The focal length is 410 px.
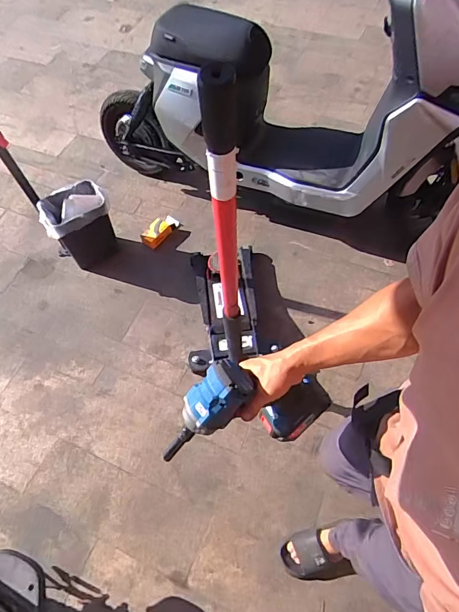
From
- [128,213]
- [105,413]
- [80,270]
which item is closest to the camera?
[105,413]

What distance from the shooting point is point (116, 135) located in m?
1.732

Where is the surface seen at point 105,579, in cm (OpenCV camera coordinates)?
(-35.4, 77.8, 117.3)

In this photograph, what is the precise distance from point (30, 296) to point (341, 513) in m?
1.367

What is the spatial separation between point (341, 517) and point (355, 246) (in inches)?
39.34

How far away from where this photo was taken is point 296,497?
125.2 cm

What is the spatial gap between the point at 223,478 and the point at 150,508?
23.6 cm

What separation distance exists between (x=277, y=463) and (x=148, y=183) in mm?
1318

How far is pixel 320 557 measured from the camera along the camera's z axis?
112.9 centimetres

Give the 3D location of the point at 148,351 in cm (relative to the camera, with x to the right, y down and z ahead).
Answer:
(-30.0, 17.0, 152.2)

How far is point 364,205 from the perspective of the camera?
147.1 cm

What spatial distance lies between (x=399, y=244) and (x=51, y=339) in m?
1.406

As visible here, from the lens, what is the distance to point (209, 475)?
1292mm

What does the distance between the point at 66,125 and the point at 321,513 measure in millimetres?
2146

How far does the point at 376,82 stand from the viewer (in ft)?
7.163

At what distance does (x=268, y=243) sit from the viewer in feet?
5.628

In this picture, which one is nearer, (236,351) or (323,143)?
(236,351)

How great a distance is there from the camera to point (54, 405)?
1.426 m

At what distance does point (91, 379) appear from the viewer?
4.816 ft

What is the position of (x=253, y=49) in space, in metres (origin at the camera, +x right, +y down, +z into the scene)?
(0.081, -0.862, 1.388)

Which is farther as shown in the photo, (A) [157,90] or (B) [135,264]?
(B) [135,264]

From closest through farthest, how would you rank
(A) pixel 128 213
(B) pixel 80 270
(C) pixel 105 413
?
1. (C) pixel 105 413
2. (B) pixel 80 270
3. (A) pixel 128 213

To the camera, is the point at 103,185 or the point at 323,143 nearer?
the point at 323,143
